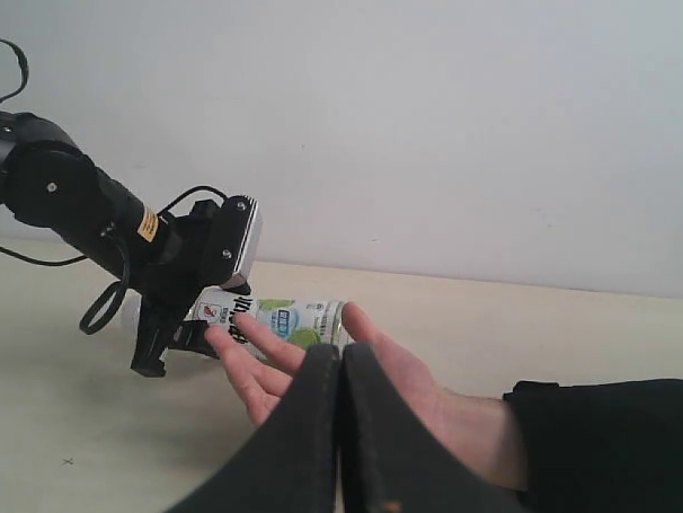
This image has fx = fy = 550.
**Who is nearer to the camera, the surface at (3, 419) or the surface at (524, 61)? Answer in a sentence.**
It looks like the surface at (3, 419) is nearer.

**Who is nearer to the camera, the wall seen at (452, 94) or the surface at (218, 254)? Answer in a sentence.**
It looks like the surface at (218, 254) is nearer.

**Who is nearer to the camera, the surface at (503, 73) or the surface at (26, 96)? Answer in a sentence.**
It looks like the surface at (503, 73) is nearer.

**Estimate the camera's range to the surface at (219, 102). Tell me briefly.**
About 26.8 inches from the camera.

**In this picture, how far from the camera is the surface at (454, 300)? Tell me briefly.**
25.9 inches or so.

